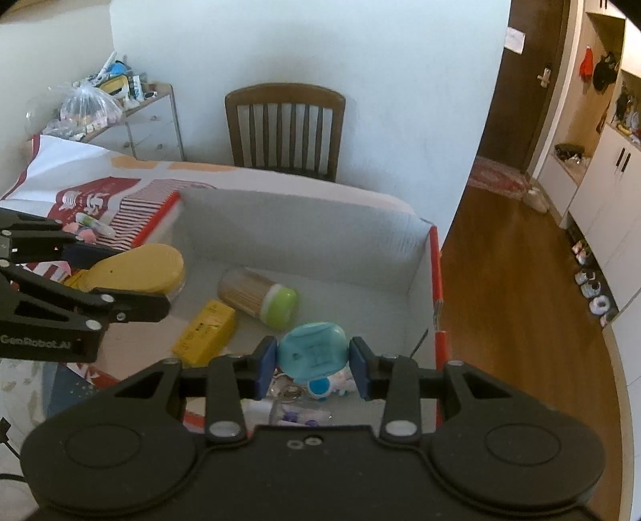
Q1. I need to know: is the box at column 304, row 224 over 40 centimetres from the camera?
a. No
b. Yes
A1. a

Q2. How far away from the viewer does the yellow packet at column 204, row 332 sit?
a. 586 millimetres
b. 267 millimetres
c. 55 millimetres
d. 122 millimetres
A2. b

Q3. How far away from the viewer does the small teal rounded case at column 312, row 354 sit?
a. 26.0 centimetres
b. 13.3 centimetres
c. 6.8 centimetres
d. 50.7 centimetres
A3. b

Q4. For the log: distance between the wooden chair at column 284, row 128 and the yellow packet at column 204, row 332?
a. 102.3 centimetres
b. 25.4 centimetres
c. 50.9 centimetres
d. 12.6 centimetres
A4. a

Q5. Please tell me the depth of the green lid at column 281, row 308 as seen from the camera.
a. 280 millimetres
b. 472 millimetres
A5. a

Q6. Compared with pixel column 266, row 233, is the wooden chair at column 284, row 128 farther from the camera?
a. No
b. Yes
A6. b

